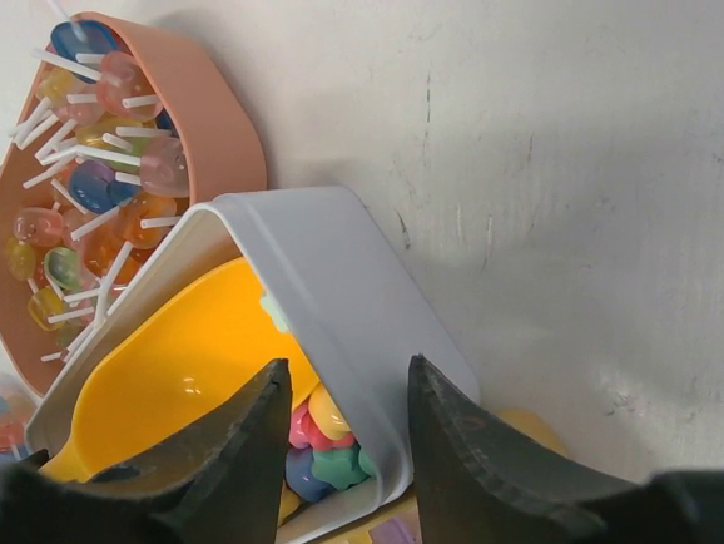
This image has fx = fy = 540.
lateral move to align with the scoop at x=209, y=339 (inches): left 2
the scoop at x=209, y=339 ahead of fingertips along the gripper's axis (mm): 41
